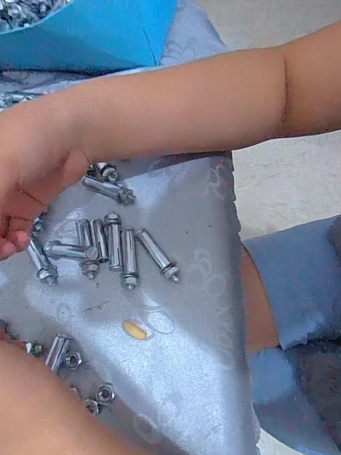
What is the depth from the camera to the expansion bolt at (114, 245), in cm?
23.9
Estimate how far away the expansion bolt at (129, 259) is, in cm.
23.4
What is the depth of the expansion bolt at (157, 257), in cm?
23.2
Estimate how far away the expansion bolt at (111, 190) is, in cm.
25.8
